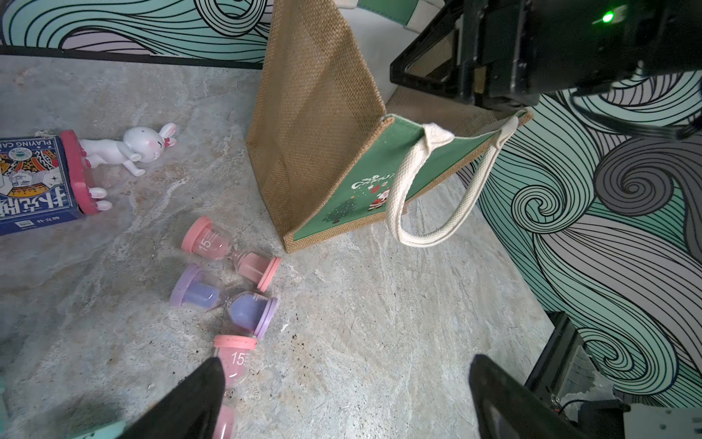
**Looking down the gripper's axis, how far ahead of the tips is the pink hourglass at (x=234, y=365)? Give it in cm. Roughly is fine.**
9

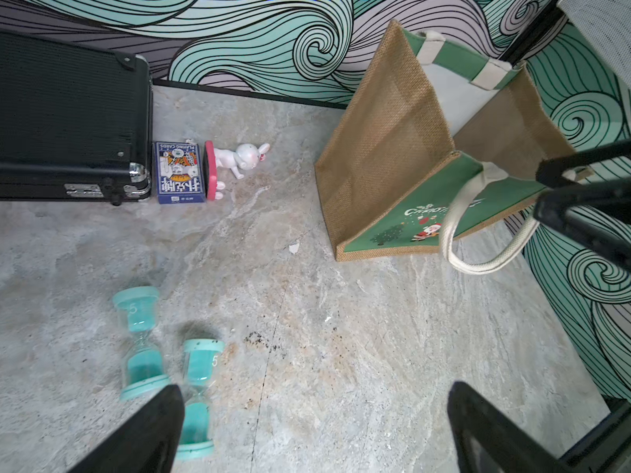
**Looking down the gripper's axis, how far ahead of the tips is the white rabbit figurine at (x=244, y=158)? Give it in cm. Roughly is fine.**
36

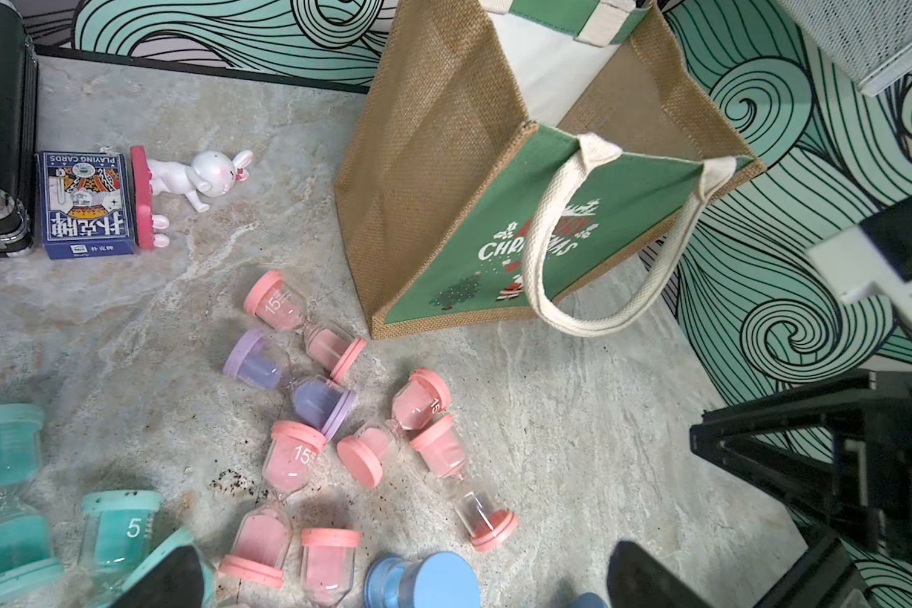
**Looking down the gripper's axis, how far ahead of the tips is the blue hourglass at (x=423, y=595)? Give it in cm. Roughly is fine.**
9

